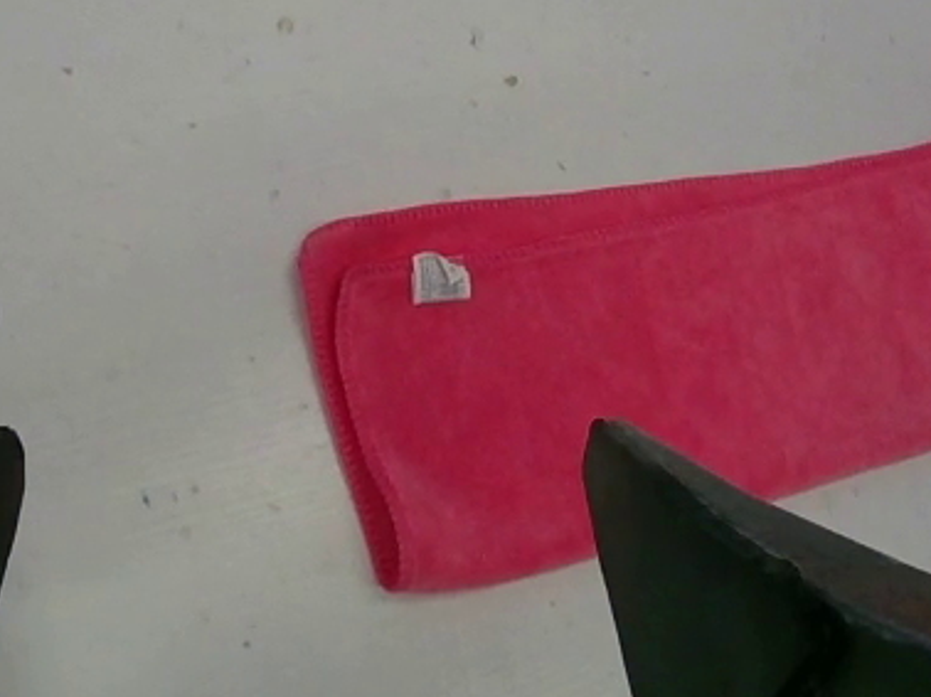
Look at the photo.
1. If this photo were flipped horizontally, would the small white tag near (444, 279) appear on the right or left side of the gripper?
left
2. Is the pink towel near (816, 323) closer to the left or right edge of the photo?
right
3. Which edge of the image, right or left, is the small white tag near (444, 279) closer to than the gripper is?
right
